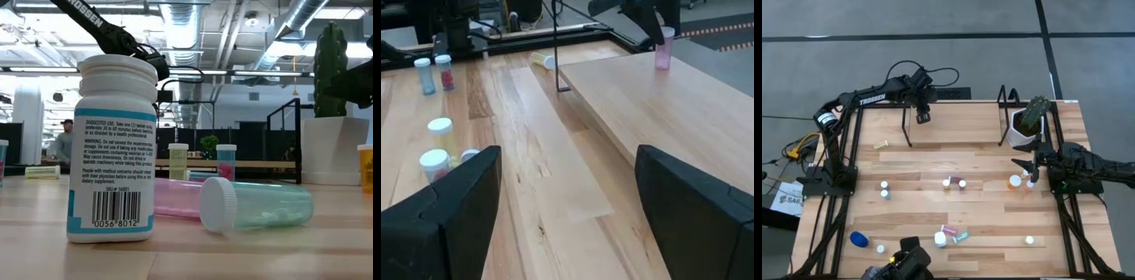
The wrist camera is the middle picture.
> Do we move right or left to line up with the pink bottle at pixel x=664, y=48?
Right
